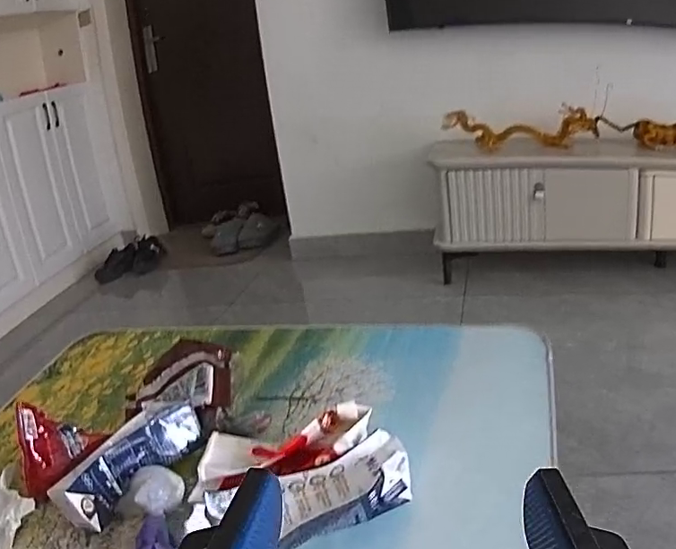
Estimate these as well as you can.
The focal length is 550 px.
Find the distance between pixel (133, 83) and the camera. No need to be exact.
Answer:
2.6 m
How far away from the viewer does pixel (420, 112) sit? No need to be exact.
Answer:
1.8 m
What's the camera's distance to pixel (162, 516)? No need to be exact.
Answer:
0.3 m
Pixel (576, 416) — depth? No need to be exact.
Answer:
1.0 m
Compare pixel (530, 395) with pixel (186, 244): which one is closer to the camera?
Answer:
pixel (530, 395)
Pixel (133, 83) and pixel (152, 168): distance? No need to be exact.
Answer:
0.5 m
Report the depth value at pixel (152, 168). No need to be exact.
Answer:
2.8 m
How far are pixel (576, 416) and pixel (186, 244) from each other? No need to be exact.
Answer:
2.1 m
